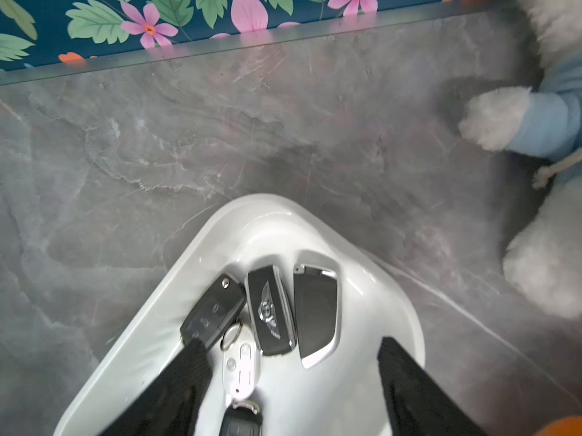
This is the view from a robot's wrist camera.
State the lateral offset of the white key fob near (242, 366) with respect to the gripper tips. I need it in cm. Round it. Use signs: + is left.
4
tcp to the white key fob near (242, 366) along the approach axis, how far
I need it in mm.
66
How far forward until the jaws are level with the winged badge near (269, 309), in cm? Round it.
8
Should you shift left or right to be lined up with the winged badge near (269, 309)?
left
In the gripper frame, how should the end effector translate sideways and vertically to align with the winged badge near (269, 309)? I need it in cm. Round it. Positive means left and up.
(1, -7)
